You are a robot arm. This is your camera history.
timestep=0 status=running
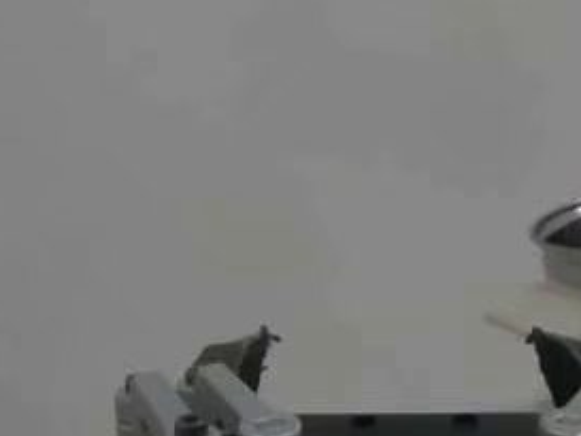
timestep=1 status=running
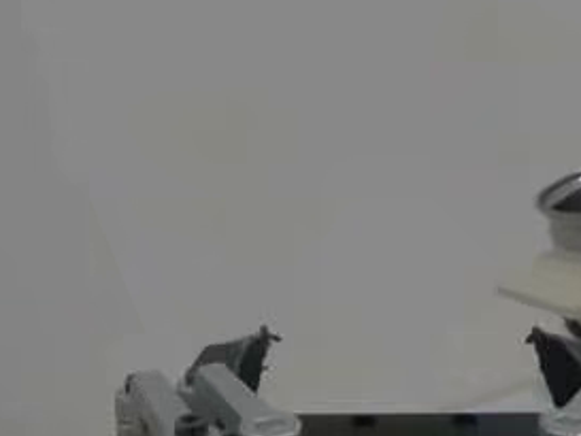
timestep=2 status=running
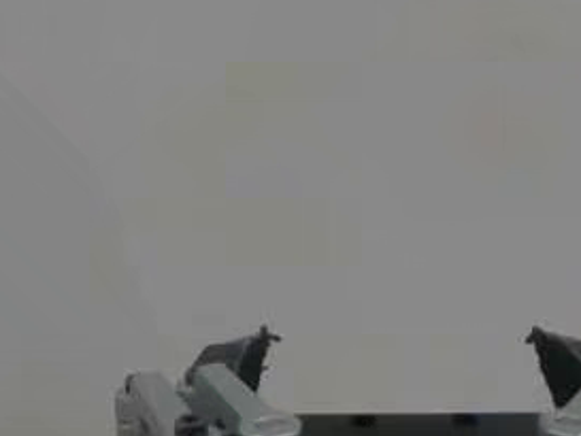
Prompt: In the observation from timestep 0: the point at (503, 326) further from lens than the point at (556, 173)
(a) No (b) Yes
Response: a

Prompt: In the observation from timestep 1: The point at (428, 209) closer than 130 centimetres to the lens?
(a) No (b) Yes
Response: b

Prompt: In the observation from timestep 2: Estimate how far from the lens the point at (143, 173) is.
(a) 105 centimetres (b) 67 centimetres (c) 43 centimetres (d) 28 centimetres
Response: b

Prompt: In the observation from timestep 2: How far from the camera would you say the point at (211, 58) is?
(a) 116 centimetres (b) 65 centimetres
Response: b

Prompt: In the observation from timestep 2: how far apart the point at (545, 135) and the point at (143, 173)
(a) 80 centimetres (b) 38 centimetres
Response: b

